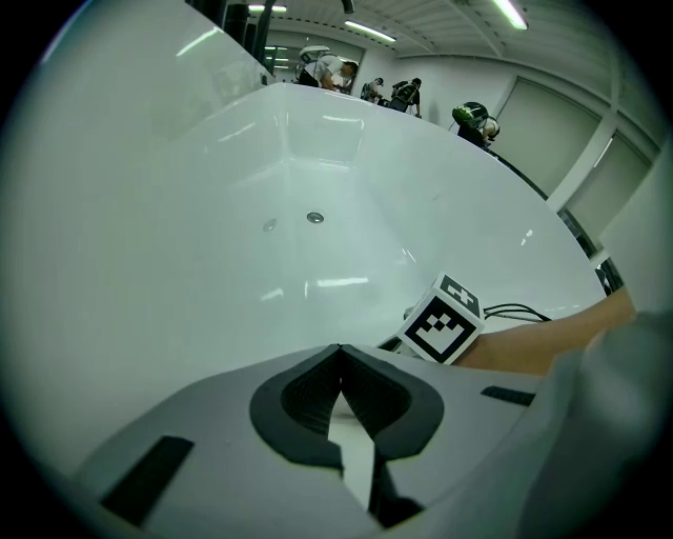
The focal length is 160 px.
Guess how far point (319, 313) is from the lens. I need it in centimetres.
about 39.0 centimetres
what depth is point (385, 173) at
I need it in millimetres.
about 719 millimetres
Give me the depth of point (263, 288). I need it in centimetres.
about 39.1 centimetres
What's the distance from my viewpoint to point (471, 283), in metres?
about 0.400 metres
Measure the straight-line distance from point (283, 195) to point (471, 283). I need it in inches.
about 30.2 inches
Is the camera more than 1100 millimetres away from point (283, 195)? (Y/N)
N
